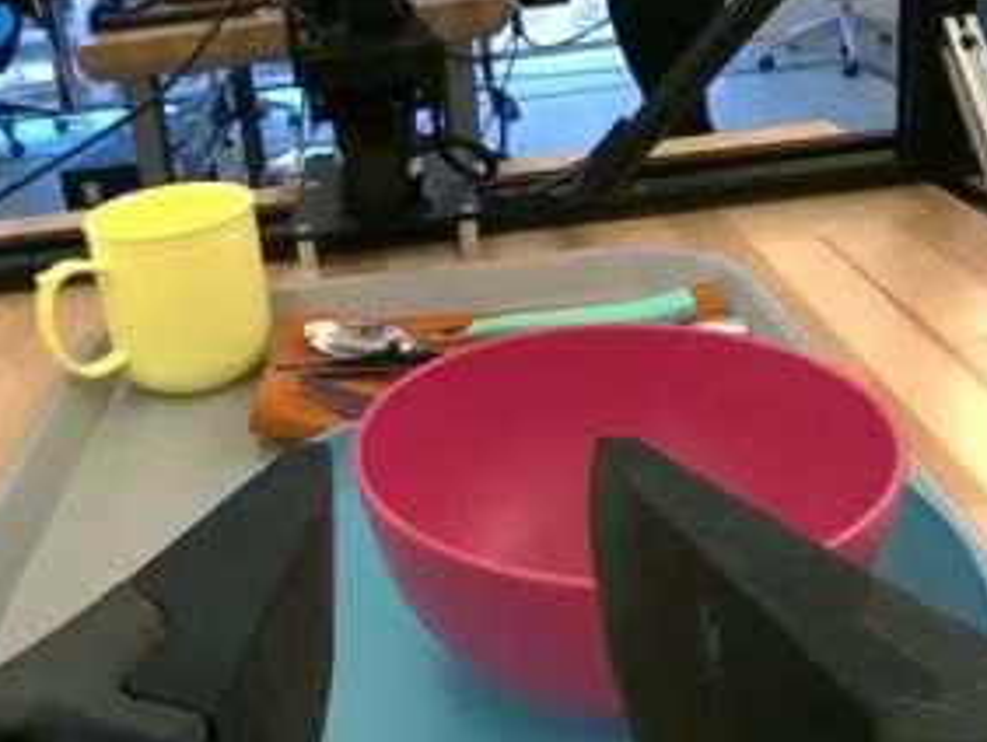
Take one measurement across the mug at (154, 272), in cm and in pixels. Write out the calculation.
Real span ≈ 10.5 cm
Edge pixels: (154, 190), (154, 386)
Span in pixels = 386 − 190 = 196 px
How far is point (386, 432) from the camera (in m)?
0.388
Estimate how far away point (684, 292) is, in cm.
58.6
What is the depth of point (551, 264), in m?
0.661
